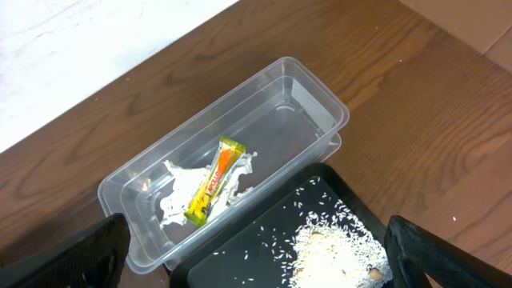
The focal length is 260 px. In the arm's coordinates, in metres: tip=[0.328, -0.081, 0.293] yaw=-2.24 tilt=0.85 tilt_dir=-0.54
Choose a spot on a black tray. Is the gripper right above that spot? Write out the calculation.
Black tray: at (209, 270)
Going straight down, the gripper lands at: (286, 252)
Gap right in the picture ≈ -0.111 m
Gap up in the picture ≈ -0.024 m
Picture right, in the arm's axes = (cos(yaw), sin(yaw)) = (cos(-2.24), sin(-2.24)) = (-0.620, -0.784)
Picture up, in the arm's axes = (-sin(yaw), cos(yaw)) = (0.784, -0.620)
Move = gap right × picture right + gap up × picture up = -0.111 × (-0.620, -0.784) + (-0.024) × (0.784, -0.620) = (0.050, 0.102) m
Target = tip + move = (0.328, -0.081) + (0.050, 0.102) = (0.378, 0.021) m
Distance to move = √(0.050² + 0.102²) = 0.114 m
Lined up (within 0.02 m)? 0.114 ≥ 0.02, so no
